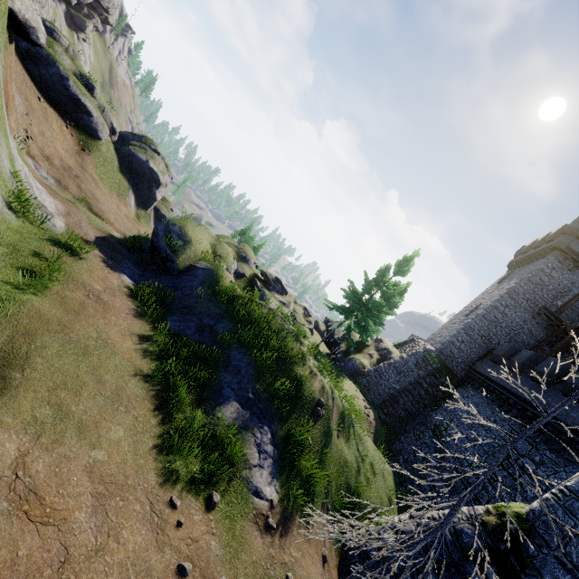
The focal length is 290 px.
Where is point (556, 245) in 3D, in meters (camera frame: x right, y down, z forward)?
(23.58, -3.87, 25.53)

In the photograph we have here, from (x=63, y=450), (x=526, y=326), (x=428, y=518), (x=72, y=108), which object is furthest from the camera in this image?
(x=526, y=326)

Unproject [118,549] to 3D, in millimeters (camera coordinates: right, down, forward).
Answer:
(-2906, 4433, 4934)

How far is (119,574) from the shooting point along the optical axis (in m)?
4.68

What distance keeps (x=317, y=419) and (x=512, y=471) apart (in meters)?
11.9

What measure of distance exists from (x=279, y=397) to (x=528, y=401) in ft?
53.5

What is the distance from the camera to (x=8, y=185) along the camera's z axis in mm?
10445

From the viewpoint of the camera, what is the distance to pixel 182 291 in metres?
14.1

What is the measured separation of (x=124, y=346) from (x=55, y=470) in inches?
171

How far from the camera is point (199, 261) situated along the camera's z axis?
53.6ft

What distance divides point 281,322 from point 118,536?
9.74 m

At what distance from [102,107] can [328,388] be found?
2878 centimetres

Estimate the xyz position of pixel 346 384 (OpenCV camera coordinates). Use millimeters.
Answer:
(4722, 7771, 23797)

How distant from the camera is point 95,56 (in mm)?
69812

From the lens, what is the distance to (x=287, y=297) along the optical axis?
2566 cm

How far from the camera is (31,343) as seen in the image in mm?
6863

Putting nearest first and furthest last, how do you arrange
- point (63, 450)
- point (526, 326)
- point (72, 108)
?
point (63, 450) → point (72, 108) → point (526, 326)

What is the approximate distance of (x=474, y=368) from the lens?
2539 cm

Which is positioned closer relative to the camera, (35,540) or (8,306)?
(35,540)

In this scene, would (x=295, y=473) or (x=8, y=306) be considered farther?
(x=295, y=473)

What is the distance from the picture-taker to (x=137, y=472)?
6227 millimetres

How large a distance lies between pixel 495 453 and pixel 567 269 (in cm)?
1888

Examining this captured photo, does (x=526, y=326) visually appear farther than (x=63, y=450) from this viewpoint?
Yes
